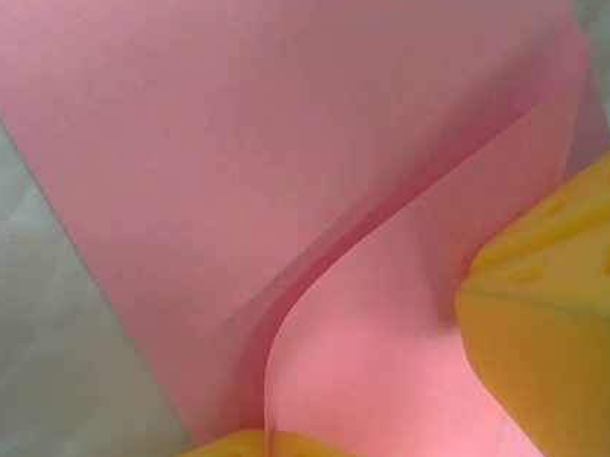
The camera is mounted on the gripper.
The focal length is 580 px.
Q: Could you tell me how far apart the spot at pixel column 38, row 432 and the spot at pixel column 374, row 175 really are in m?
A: It's about 0.065 meters.
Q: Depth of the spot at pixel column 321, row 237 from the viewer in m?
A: Close to 0.093 meters.
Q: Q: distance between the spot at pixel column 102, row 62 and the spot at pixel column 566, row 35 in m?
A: I get 0.082 meters.
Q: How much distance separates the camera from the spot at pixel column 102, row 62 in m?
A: Estimated at 0.079 meters.
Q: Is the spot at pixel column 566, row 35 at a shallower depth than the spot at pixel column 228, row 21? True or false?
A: false
